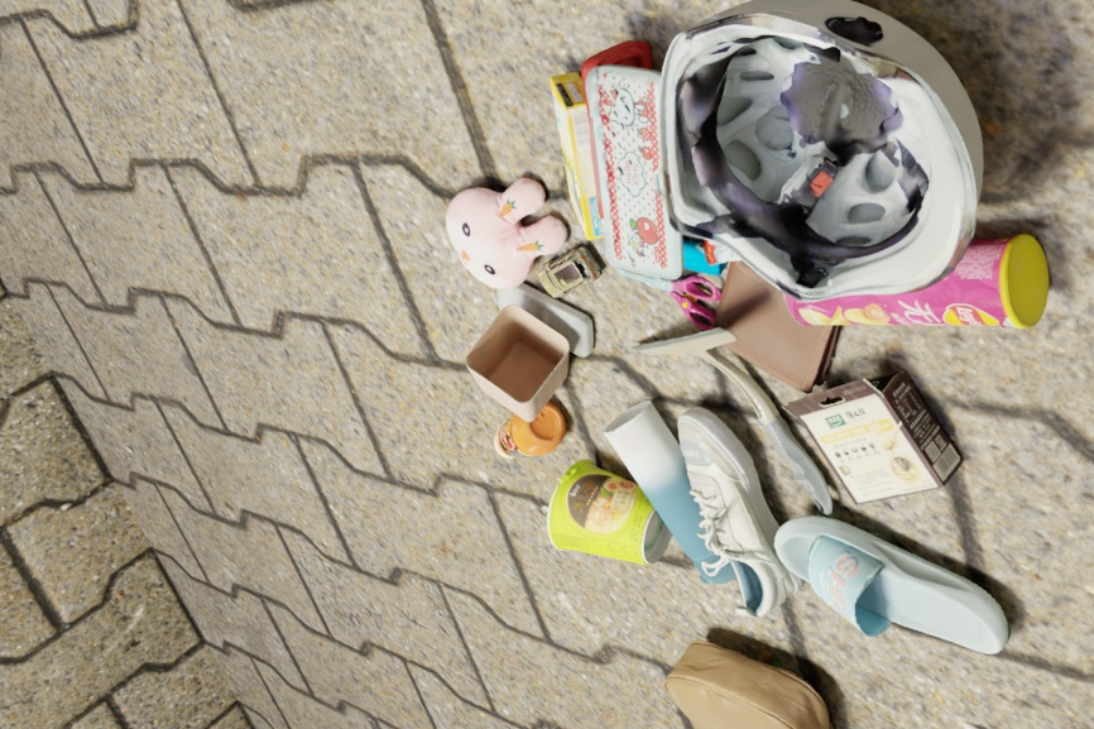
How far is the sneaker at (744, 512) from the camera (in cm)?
122.7
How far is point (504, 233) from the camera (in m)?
1.244
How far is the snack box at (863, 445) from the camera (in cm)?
106.8
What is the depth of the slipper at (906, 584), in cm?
114.4
